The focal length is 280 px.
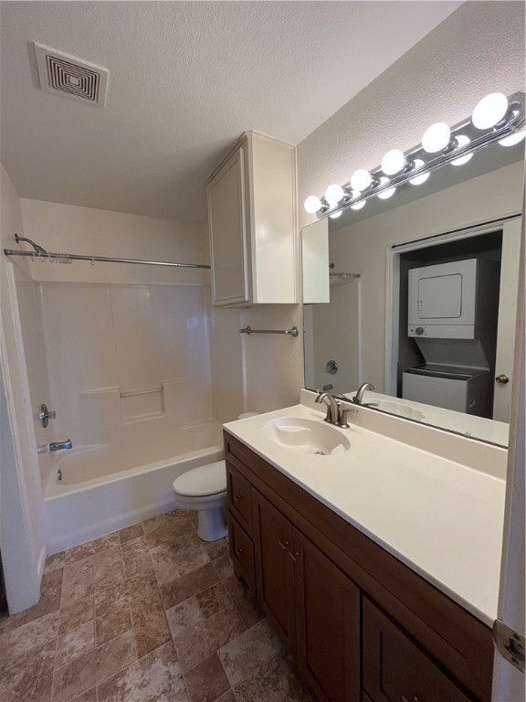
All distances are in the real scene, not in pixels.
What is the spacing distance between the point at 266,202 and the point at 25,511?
200cm

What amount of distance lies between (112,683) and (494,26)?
2.59 m

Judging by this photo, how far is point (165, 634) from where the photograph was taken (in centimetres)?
128

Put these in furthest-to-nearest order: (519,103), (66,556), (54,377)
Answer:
1. (54,377)
2. (66,556)
3. (519,103)

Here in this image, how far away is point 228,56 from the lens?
39.8 inches

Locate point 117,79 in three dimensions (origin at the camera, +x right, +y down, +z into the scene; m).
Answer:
(-0.56, -1.04, 1.09)

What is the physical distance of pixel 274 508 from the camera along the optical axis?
108 cm

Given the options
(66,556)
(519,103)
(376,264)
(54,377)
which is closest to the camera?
(519,103)

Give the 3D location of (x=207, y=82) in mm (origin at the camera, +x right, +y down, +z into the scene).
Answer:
(-217, -1054, 1118)

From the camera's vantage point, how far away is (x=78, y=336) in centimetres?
235

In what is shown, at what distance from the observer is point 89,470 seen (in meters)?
2.35

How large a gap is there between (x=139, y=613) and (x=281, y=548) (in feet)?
3.01

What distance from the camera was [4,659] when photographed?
1.22 metres

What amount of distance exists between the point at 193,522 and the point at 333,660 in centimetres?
138

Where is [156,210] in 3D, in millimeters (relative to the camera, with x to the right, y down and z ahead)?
(-899, -1185, 2404)

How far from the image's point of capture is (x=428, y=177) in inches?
41.6

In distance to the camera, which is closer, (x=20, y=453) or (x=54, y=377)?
(x=20, y=453)

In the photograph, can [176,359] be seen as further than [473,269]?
Yes

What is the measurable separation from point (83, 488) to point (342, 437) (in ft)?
5.59

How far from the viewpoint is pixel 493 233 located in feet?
2.98

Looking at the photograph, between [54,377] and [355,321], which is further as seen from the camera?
[54,377]

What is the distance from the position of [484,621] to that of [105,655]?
1.52 metres

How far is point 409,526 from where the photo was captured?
2.31 ft
